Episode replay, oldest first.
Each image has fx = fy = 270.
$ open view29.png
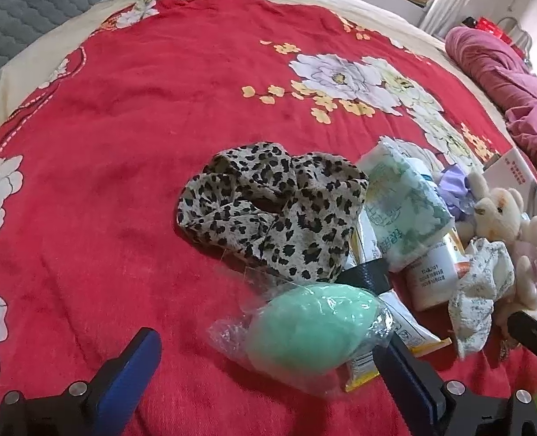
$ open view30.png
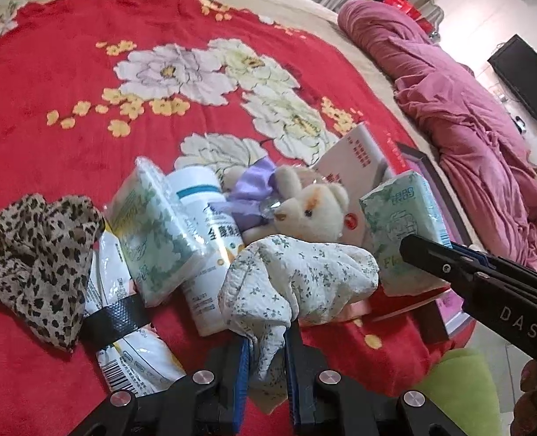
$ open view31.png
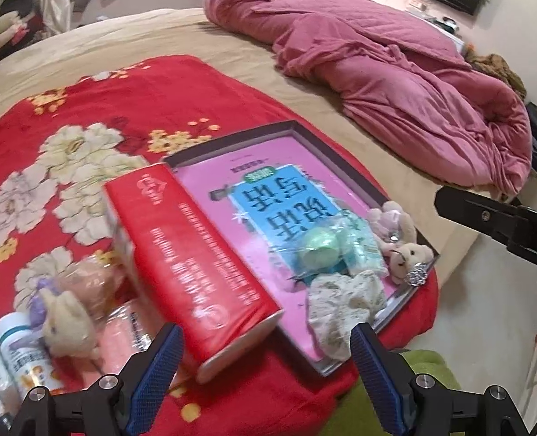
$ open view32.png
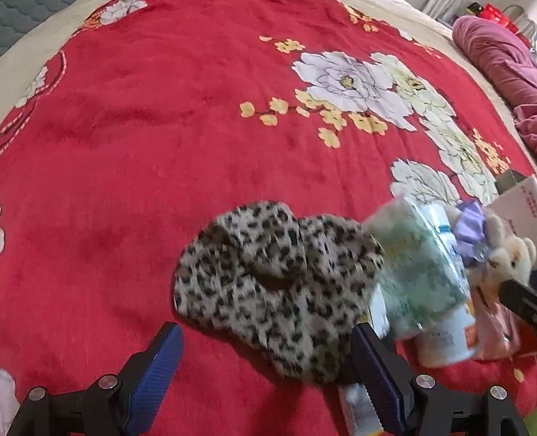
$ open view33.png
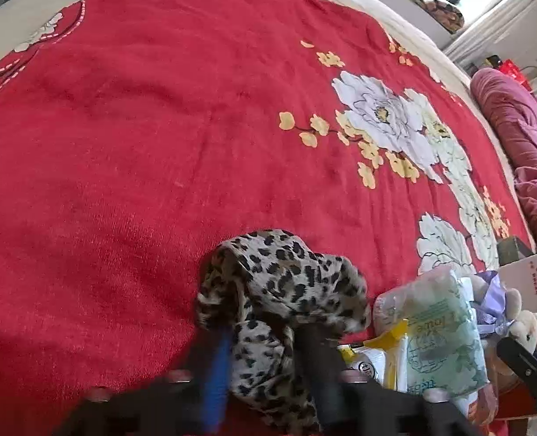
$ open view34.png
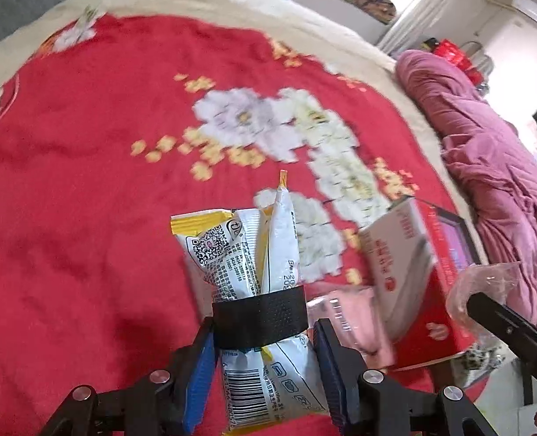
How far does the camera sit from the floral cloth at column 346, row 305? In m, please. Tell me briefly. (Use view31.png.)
Maybe 0.204m.
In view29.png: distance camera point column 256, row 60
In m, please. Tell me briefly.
0.304m from the camera.
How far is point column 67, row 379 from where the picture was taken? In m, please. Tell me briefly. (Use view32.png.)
Roughly 0.096m from the viewpoint.
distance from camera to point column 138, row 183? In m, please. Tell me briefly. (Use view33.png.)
0.121m.
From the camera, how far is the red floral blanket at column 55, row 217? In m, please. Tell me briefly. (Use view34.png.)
It's about 0.180m away.
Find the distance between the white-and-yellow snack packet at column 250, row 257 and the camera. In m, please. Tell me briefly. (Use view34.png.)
Around 0.103m.
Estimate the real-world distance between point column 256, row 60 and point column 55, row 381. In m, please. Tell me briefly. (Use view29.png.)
I get 0.366m.
